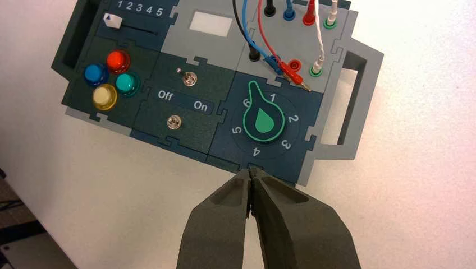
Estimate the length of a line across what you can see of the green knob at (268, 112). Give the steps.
Real span ≈ 3.8 cm
Edges: (245, 109), (284, 115)
Apparent span = sqrt((284 - 245)^2 + (115 - 109)^2) = 39 px
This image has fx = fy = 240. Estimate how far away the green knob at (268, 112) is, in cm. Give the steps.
Depth = focal length * real span / apparent span = 240 * 3.8 / 39 = 23.4 cm
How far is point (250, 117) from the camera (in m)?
0.24
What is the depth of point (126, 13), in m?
0.30
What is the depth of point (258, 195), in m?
0.12
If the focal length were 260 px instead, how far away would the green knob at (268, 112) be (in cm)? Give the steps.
Depth = focal length * real span / apparent span = 260 * 3.8 / 39 = 25.3 cm
